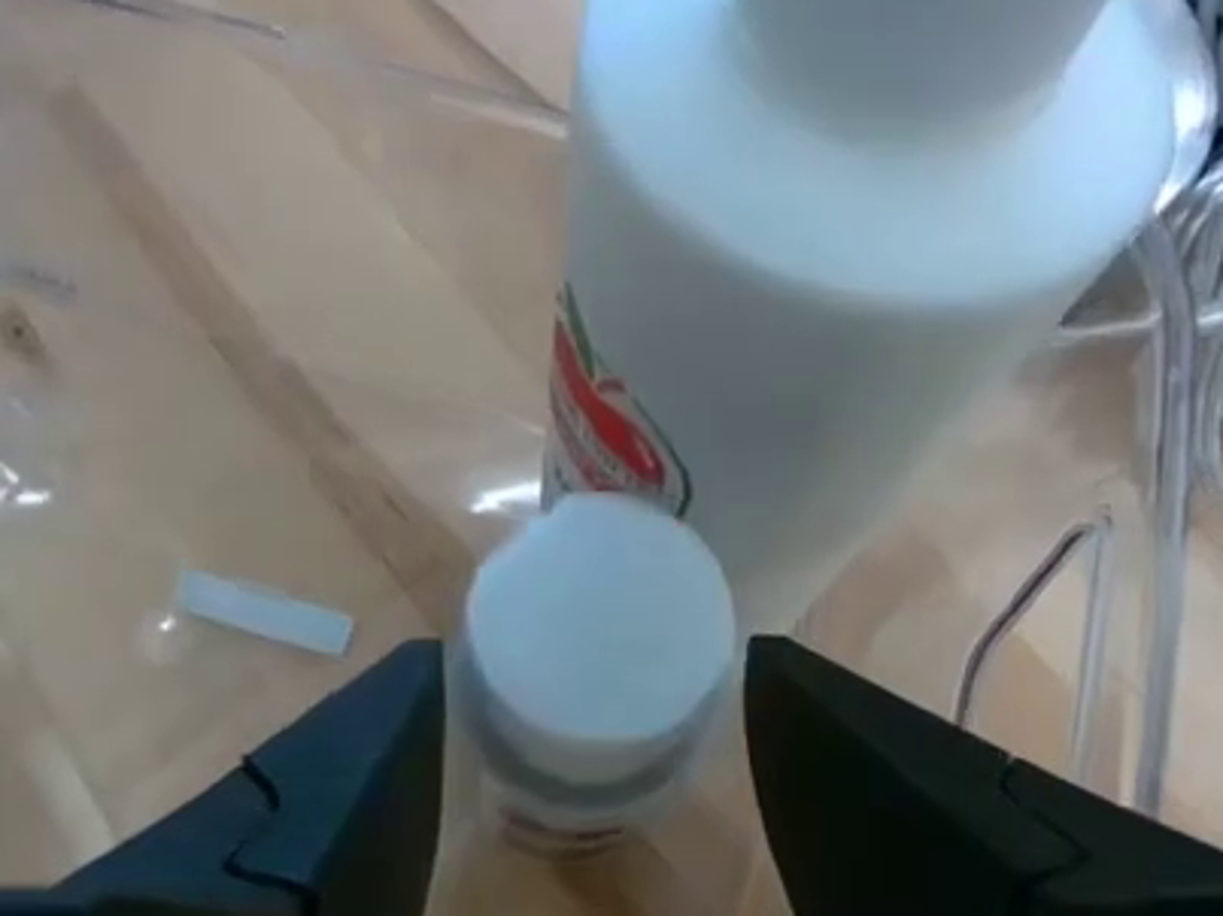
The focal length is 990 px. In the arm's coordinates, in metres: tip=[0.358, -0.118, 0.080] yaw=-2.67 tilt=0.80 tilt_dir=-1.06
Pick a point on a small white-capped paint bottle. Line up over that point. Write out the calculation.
Small white-capped paint bottle: at (599, 677)
Going straight down, the gripper lands at: (617, 687)
Gap right in the image ≈ -0.002 m
Gap up in the image ≈ -0.002 m
Image right, in the arm's axes = (cos(yaw), sin(yaw)) = (cos(-2.67), sin(-2.67)) = (-0.891, -0.454)
Image up, in the arm's axes = (-sin(yaw), cos(yaw)) = (0.454, -0.891)
Move = gap right * image right + gap up * image up = -0.002 * (-0.891, -0.454) + (-0.002) * (0.454, -0.891) = (0.001, 0.003) m
Target = tip + move = (0.358, -0.118) + (0.001, 0.003) = (0.359, -0.115) m
Distance to move = sqrt(0.001^2 + 0.003^2) = 0.003 m
Lined up already (within 0.02 m)? 0.003 < 0.02, so yes
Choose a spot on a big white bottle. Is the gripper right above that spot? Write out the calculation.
Big white bottle: at (863, 256)
Going straight down, the gripper lands at: (617, 687)
Gap right in the image ≈ 0.017 m
Gap up in the image ≈ 0.020 m
Image right, in the arm's axes = (cos(yaw), sin(yaw)) = (cos(-2.67), sin(-2.67)) = (-0.891, -0.454)
Image up, in the arm's axes = (-sin(yaw), cos(yaw)) = (0.454, -0.891)
Move = gap right * image right + gap up * image up = 0.017 * (-0.891, -0.454) + 0.020 * (0.454, -0.891) = (-0.006, -0.026) m
Target = tip + move = (0.358, -0.118) + (-0.006, -0.026) = (0.352, -0.144) m
Distance to move = sqrt((-0.006)^2 + (-0.026)^2) = 0.027 m
Lined up (within 0.02 m)? 0.027 >= 0.02, so no
